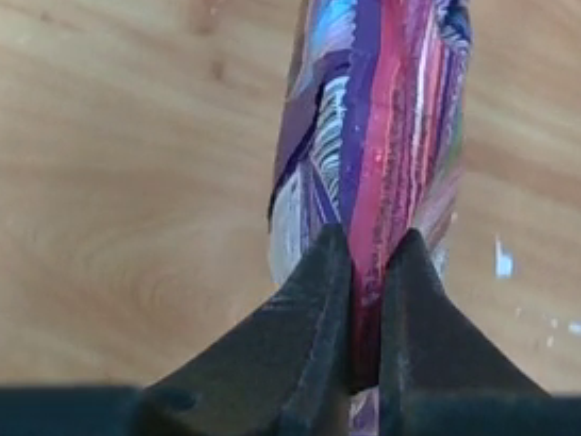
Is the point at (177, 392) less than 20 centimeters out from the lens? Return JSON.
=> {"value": true}
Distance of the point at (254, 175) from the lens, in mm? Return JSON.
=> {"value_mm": 350}
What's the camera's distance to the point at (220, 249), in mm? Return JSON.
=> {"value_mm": 348}
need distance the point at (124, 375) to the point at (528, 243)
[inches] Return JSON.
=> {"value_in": 6.8}
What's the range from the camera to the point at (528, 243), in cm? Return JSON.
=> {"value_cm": 34.2}
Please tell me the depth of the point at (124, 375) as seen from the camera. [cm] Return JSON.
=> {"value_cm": 34.6}
